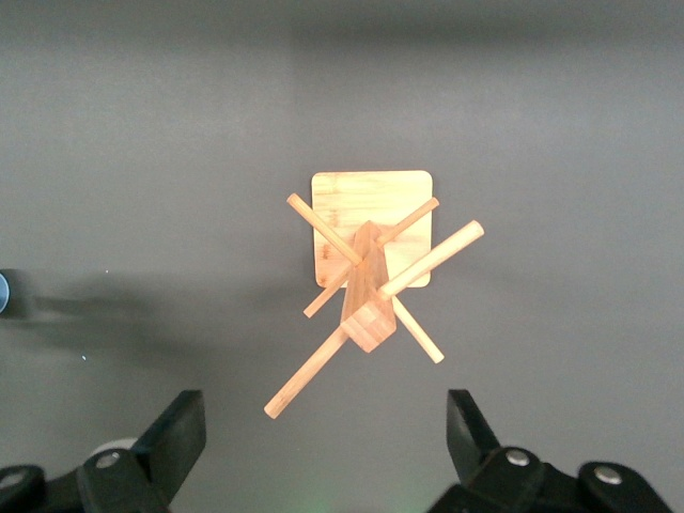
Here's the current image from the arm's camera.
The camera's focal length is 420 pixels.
Query: Estimate the distance from the camera to the surface at [344, 235]. (in m)
Result: around 0.576 metres
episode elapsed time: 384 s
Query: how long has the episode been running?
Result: The episode has been running for 384 s.
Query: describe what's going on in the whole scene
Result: A light wooden stand with a squarish base and round pegs sticking out of a central post sits on a grey surface, viewed from above. Two black gripper fingers come in from the bottom corners. Part of a dark object with a light blue face shows at the left edge.
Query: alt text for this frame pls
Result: A wooden stand with crossed pegs, seen from above on a plain grey surface.
Query: Going by depth from the camera, is the surface at [291, 122] the nearer one relative to the rack near [369, 274]? Write 1 for yes and 0 for no.
Result: 0
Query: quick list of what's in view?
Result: wooden peg stand, two black gripper fingers, partial dark object with light blue face, grey surface
